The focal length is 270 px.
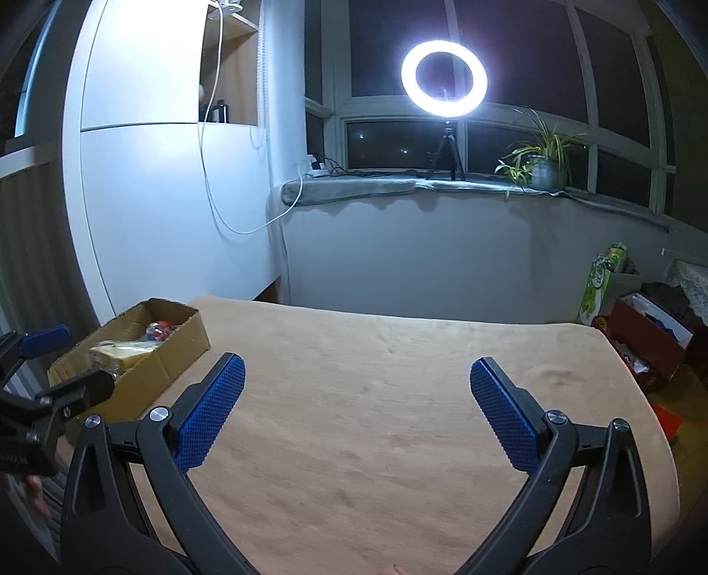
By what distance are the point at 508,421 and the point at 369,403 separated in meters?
0.23

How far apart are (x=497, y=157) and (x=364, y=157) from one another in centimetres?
75.4

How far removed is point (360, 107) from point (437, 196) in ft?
3.07

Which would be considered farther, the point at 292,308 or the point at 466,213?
the point at 466,213

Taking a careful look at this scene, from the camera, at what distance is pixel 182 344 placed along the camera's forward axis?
0.31 m

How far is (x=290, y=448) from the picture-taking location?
0.22 m

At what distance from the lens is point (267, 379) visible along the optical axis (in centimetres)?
31.3

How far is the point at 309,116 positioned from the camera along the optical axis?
1.17m

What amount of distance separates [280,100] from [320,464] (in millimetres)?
999

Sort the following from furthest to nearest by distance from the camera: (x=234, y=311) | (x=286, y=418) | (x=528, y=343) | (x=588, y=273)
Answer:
(x=588, y=273), (x=234, y=311), (x=528, y=343), (x=286, y=418)

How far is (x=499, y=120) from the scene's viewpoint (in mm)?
1151

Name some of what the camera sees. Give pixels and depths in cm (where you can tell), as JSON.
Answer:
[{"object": "green packet", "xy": [600, 283]}, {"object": "wrapped sandwich", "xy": [122, 352]}, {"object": "tan table", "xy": [398, 398], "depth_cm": 28.3}, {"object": "red box", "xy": [646, 341]}, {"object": "potted plant", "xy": [542, 166], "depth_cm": 60.0}, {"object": "ring light", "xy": [444, 78]}]

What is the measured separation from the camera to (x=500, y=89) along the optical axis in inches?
42.56

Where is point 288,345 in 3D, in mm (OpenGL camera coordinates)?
(-97, -93, -379)

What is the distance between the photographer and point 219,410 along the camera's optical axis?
0.08 m

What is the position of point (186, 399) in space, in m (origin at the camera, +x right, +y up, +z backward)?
(-0.055, -0.038, -0.070)

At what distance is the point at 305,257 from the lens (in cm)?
89.4

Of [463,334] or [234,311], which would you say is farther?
[234,311]
